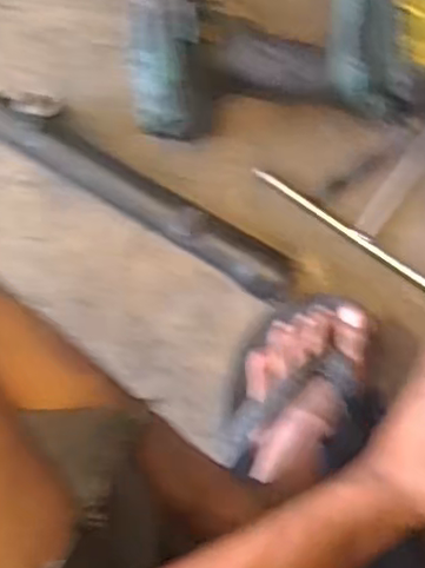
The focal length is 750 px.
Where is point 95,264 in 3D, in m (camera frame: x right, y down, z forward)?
(-0.102, -0.016, 0.657)

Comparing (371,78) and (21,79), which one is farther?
(21,79)

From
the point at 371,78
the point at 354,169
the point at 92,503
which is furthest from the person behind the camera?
the point at 354,169

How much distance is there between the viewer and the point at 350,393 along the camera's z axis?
0.577 meters

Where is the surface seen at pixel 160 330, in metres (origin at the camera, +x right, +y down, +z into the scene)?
(-0.044, 0.040, 0.643)

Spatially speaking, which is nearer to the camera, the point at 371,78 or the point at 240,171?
the point at 371,78

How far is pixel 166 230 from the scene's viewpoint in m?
0.616

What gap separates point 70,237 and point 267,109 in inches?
8.07

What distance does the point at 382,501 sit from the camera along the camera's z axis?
0.370 m

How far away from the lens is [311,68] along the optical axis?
603 millimetres

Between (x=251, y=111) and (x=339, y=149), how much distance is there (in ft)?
0.272

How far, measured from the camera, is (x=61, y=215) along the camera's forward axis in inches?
26.18

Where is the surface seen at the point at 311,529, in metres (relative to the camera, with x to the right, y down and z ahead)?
(0.048, 0.120, 0.364)

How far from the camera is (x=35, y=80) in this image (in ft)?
2.229

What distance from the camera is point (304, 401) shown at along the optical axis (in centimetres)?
57.9

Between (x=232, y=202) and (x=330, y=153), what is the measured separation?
94 millimetres

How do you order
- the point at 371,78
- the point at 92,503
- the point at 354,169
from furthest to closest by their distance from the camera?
the point at 354,169
the point at 371,78
the point at 92,503

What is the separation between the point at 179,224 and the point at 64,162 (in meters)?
0.111

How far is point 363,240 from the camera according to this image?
0.642 m

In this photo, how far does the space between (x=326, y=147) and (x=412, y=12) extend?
0.126 m

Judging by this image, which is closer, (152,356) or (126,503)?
(126,503)

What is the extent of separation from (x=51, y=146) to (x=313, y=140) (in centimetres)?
22.3

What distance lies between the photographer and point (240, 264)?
619 mm
